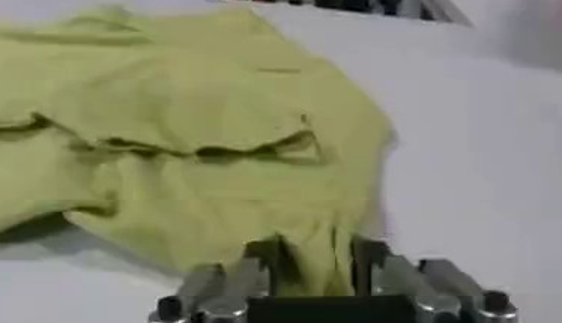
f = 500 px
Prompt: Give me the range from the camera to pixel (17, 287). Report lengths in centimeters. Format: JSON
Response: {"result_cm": 19.9}

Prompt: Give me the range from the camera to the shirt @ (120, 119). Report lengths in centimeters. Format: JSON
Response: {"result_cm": 28.6}

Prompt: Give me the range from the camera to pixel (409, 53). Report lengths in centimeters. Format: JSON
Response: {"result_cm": 46.8}

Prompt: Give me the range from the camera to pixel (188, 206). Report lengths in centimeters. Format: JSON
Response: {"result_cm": 24.2}

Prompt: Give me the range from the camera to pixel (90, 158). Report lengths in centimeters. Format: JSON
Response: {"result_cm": 27.0}

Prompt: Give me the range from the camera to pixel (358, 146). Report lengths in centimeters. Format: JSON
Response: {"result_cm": 30.6}

